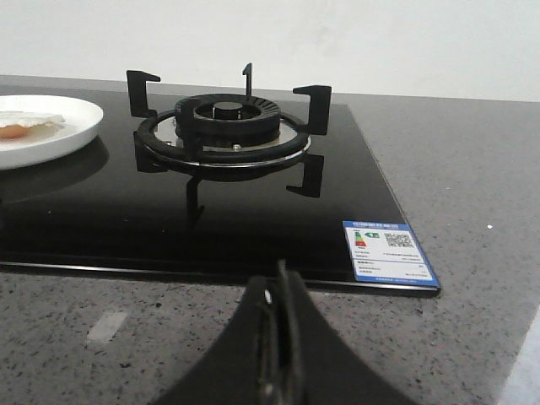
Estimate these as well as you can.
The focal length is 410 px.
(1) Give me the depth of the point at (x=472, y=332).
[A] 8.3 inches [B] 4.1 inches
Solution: A
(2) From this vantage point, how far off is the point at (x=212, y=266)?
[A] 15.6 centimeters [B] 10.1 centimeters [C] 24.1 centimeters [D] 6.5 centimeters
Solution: C
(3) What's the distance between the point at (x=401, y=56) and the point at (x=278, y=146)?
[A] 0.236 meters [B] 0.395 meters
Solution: B
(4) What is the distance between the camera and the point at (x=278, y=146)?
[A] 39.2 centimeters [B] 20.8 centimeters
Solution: A
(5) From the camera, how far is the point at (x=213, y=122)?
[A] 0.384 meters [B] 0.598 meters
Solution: A
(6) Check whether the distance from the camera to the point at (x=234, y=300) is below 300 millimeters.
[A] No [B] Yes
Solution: B
